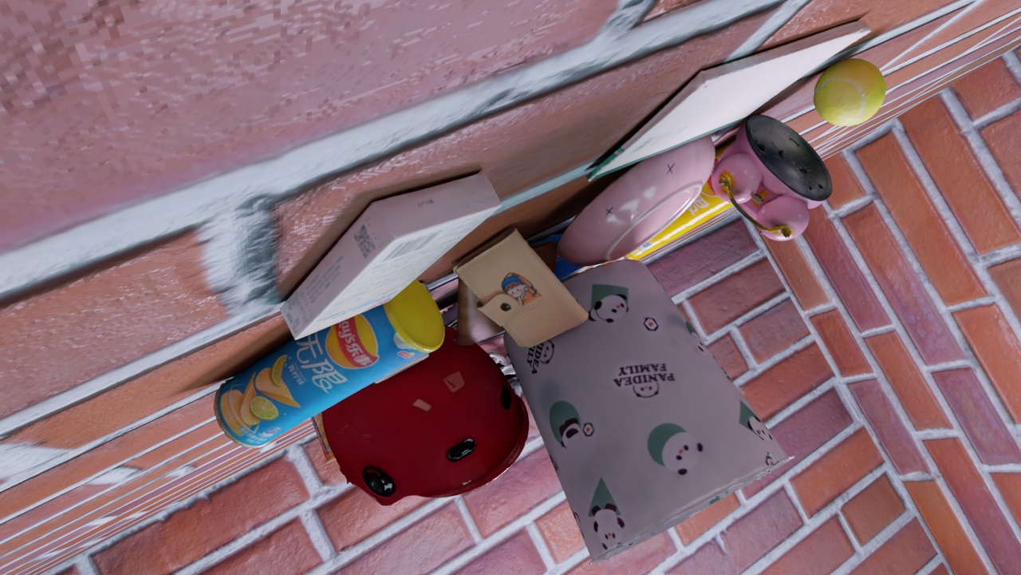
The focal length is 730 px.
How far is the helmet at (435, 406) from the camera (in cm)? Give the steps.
Opposite edges: (348, 482), (505, 376)
True size ≈ 20.7 cm
Size in the image = √((505 − 348)² + (482 − 376)²) = 189 px
Distance from the camera = focal length × true size / size in the image = 730 × 20.7 / 189 = 80.0 cm
